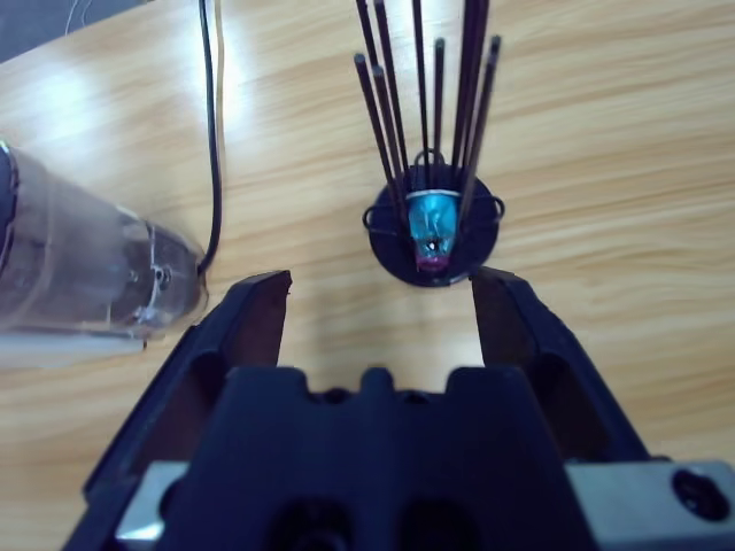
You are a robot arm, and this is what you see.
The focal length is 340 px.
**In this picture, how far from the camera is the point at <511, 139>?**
around 0.305 meters

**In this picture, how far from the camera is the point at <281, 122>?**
around 0.344 meters

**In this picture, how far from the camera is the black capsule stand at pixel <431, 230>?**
around 0.222 meters

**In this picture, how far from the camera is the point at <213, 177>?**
around 0.341 meters

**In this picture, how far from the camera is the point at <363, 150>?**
around 0.326 meters

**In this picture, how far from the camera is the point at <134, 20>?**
around 0.402 meters

